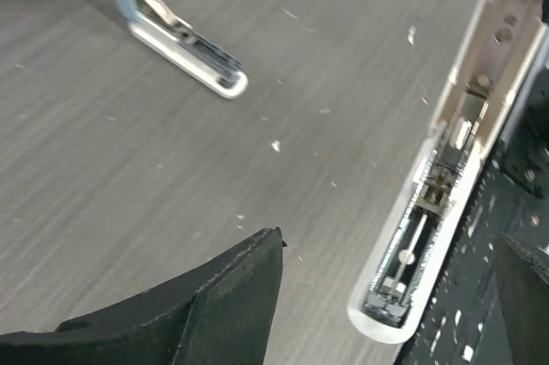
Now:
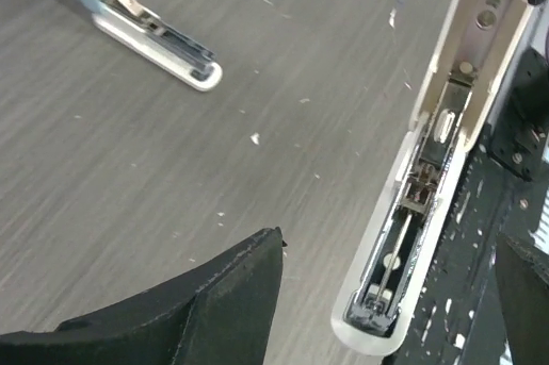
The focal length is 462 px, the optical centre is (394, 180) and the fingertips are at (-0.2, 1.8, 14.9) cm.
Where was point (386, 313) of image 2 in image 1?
[400, 302]
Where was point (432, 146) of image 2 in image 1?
[448, 152]
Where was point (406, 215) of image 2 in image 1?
[422, 215]
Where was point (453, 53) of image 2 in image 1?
[471, 67]
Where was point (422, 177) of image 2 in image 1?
[438, 180]
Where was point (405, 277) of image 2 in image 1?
[418, 270]
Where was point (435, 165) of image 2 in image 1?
[451, 169]
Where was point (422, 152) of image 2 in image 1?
[439, 157]
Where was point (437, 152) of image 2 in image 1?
[453, 157]
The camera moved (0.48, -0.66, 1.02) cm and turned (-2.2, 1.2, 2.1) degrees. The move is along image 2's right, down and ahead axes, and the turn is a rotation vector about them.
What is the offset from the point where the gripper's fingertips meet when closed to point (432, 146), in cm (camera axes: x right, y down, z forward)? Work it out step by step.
Match in image 1: (448, 152)
Lens distortion: small
With the camera's turn undone = (448, 152) rotated by (2.2, -1.2, -2.1) degrees = (437, 132)
Parallax in y = 132 - 146 = -14 px
Pixels from centre = 132 - 180 = -48 px
Depth = (focal length * move down - pixels from centre * move ahead) / parallax = (462 * (-0.66) - (-48) * 1.02) / (-14) = (-304.92 - (-48.96)) / (-14) = -255.96 / (-14) = 18.3 cm
Right of the camera = (x - centre x) * depth / focal length = (432 - 394) * 18.3 / 462 = 1.5 cm
Down from the camera = (y - centre y) * depth / focal length = (146 - 180) * 18.3 / 462 = -1.3 cm
Offset = (right, down, depth) - fingertips = (1.5, -1.3, 18.3) - (-0.2, 1.8, 14.9) = (1.7, -3.1, 3.4) cm
Between the fingers? no
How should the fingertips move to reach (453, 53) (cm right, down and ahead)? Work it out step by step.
Match in image 1: (471, 67)
Lens distortion: small
With the camera's turn undone = (471, 67) rotated by (2.2, -1.2, -2.1) degrees = (457, 46)
Parallax in y = 46 - 53 = -7 px, too small to triangulate
Depth: about 17.2 cm
Right of the camera = (x - centre x) * depth / focal length = (453 - 394) * 17.2 / 462 = 2.2 cm
Down from the camera = (y - centre y) * depth / focal length = (53 - 180) * 17.2 / 462 = -4.7 cm
Offset = (right, down, depth) - fingertips = (2.2, -4.7, 17.2) - (-0.2, 1.8, 14.9) = (2.4, -6.5, 2.3) cm
Between the fingers? no
